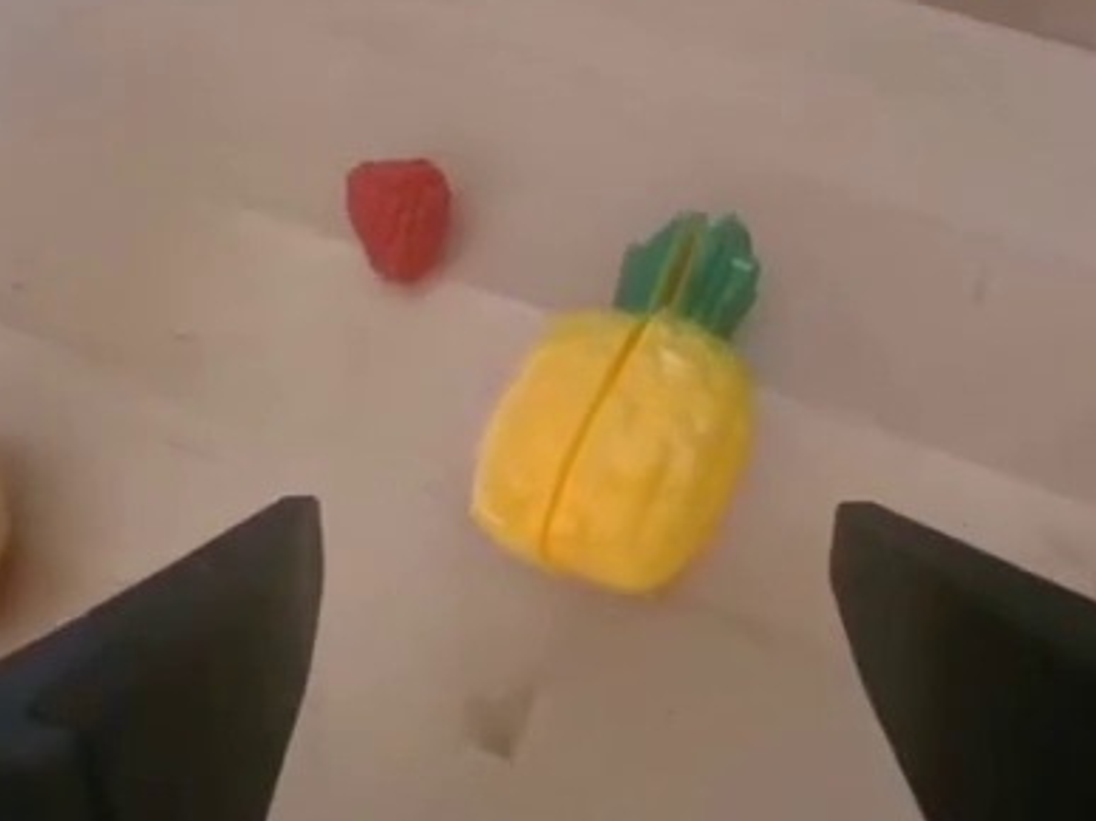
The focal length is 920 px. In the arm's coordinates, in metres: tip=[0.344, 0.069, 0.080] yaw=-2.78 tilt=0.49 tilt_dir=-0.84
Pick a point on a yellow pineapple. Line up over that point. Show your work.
Yellow pineapple: pixel (615, 440)
Spot straight below the gripper: (624, 509)
Error right in the image ≈ -0.001 m
Error up in the image ≈ 0.012 m
Image right, in the arm's axes = (cos(yaw), sin(yaw)) = (cos(-2.78), sin(-2.78)) = (-0.935, -0.354)
Image up, in the arm's axes = (-sin(yaw), cos(yaw)) = (0.354, -0.935)
Move = error right × image right + error up × image up = -0.001 × (-0.935, -0.354) + 0.012 × (0.354, -0.935) = (0.005, -0.011) m
New position = tip + move = (0.344, 0.069) + (0.005, -0.011) = (0.349, 0.058) m
Distance to move = √(0.005² + (-0.011)²) = 0.012 m
Lined up to begin with (within 0.02 m)? 0.012 < 0.02, so yes
